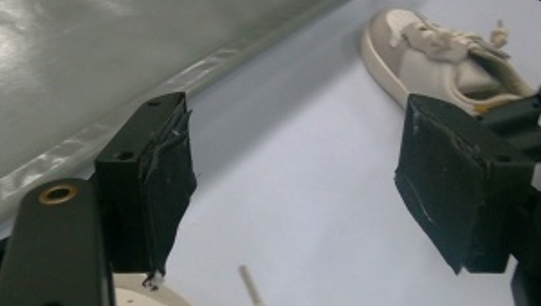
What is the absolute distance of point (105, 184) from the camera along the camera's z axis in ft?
0.246

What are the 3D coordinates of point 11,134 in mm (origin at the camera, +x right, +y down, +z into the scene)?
(-157, -12, 236)

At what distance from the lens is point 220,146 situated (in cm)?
25.6

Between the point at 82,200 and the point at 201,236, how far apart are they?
15.3 centimetres

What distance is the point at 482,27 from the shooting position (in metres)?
0.388

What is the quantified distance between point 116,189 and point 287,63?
0.830 feet

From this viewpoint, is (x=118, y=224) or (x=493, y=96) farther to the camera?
(x=493, y=96)

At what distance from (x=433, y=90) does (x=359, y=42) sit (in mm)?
107

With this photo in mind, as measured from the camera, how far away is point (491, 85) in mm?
254

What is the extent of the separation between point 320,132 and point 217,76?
3.40 inches

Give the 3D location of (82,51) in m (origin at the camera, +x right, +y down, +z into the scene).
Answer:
(-0.139, -0.075, 0.285)

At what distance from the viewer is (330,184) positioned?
0.822ft

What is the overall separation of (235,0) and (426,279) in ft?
0.897

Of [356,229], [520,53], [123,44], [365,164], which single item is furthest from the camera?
[520,53]

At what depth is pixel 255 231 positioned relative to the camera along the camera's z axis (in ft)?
0.739

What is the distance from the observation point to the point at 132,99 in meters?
0.265

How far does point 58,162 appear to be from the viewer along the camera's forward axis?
9.02 inches

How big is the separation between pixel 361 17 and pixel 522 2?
21.5 centimetres

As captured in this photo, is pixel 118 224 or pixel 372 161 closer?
pixel 118 224

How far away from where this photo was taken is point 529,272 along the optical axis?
72 mm

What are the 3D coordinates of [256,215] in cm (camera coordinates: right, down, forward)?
(-0.8, 3.6, 23.1)

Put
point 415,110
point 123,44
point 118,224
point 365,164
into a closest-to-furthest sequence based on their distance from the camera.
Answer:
point 118,224, point 415,110, point 365,164, point 123,44

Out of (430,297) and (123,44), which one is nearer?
(430,297)
